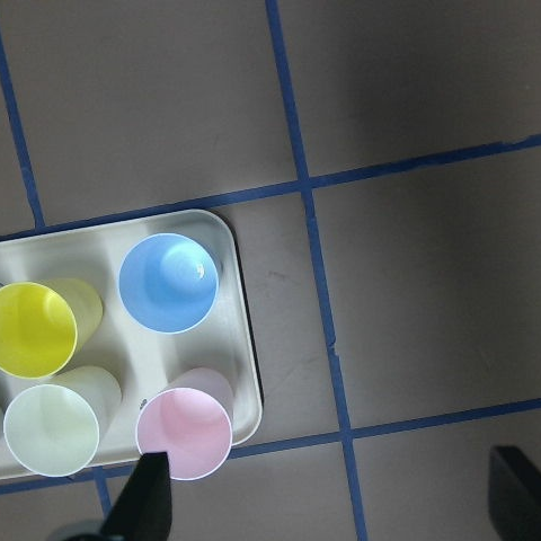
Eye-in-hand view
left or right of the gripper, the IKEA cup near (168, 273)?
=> Left.
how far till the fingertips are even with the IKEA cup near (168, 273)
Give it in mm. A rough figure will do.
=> Roughly 304mm.
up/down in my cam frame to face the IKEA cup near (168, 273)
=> Up, in its own frame.
